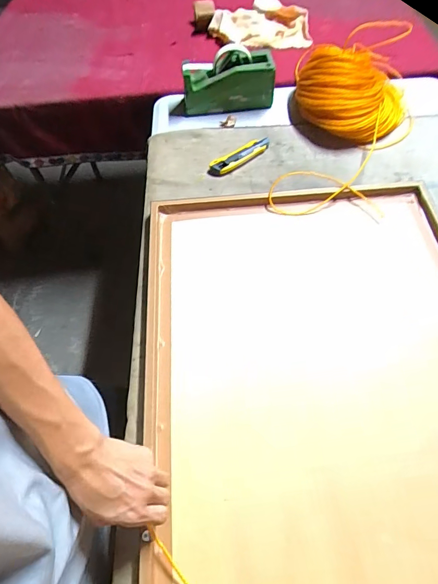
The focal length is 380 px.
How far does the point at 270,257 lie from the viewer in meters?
0.702

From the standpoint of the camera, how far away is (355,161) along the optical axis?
788 mm

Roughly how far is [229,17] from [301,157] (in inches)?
20.39

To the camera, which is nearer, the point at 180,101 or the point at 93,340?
the point at 180,101

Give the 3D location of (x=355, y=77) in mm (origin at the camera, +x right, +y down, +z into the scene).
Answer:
(270, -424, 742)

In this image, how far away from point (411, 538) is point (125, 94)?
107.3 cm

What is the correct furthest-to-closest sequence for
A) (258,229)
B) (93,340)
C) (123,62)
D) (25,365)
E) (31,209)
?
(31,209) → (93,340) → (123,62) → (258,229) → (25,365)

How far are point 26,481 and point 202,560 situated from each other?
23.3cm

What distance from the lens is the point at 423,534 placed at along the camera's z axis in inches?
17.16

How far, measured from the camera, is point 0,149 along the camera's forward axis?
1.054 metres

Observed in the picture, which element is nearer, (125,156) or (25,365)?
(25,365)

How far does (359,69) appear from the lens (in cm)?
75.3

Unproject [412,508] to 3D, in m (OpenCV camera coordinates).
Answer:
(0.234, 0.263, 0.456)

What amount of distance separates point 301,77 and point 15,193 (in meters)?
1.462

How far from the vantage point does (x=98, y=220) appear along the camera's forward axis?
6.171ft

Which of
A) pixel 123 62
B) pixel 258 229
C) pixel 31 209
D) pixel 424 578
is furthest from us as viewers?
pixel 31 209

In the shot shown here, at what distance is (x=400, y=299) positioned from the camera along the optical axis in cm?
67.5

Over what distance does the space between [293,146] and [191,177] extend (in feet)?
0.770

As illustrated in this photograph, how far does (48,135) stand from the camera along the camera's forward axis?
3.365 feet

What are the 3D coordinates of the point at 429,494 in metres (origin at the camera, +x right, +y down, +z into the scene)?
(0.259, 0.250, 0.463)

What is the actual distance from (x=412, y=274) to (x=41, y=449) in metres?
0.645

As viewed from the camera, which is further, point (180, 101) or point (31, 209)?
point (31, 209)

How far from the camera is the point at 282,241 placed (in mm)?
704
